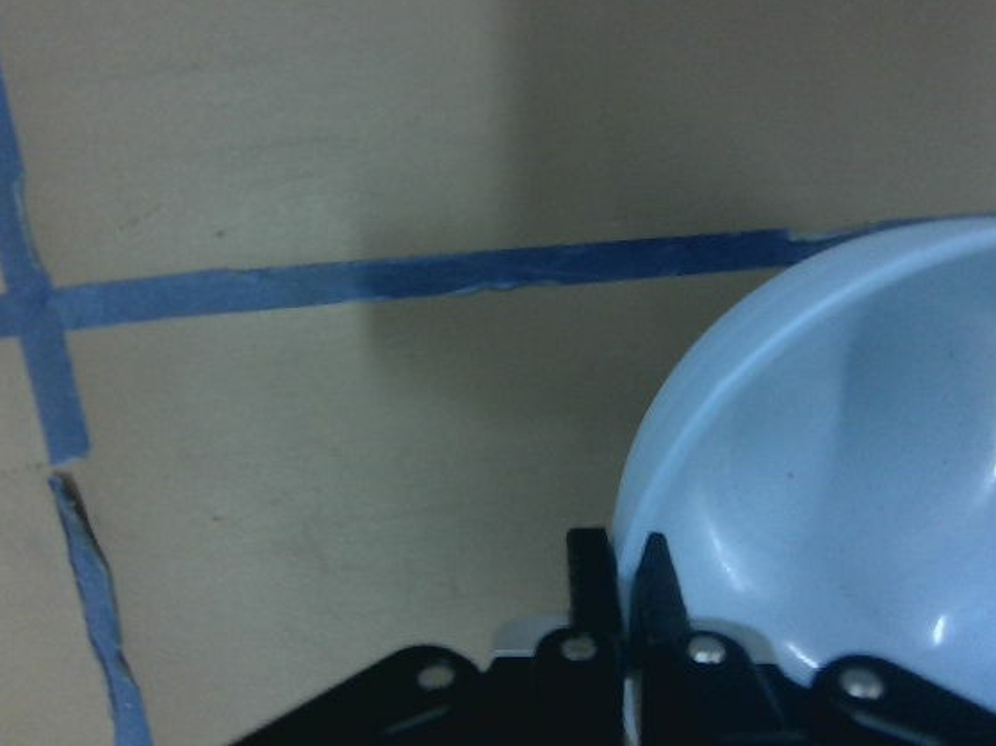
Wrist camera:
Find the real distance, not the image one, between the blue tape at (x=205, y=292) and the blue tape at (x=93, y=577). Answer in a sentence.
The estimated distance from the blue tape at (x=93, y=577) to the blue tape at (x=205, y=292) is 0.083 m.
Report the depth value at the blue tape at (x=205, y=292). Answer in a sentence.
The estimated depth of the blue tape at (x=205, y=292) from the camera is 0.191 m.
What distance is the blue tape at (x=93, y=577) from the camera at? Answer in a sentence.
The range from the camera to the blue tape at (x=93, y=577) is 0.211 m.
